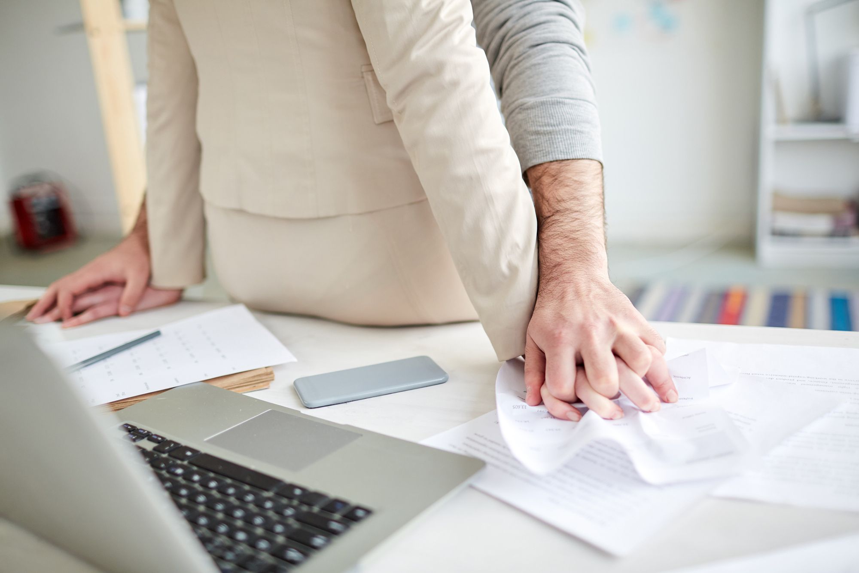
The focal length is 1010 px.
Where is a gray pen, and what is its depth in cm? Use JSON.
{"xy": [112, 351], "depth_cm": 114.2}
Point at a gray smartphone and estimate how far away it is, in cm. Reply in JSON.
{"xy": [369, 382], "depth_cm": 101.5}
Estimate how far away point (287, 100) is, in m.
1.17
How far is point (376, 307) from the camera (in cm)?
123.1
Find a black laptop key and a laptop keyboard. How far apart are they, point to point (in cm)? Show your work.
Black laptop key: at (236, 471), depth ≈ 80.0 cm
Laptop keyboard: at (245, 508), depth ≈ 74.9 cm
Difference in the image plane ≈ 2.5 cm
Depth difference = 80.0 - 74.9 = 5.1 cm
Distance = √(difference in the image plane² + depth difference²) = √(2.5² + 5.1²) = 5.7 cm
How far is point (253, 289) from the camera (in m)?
1.33
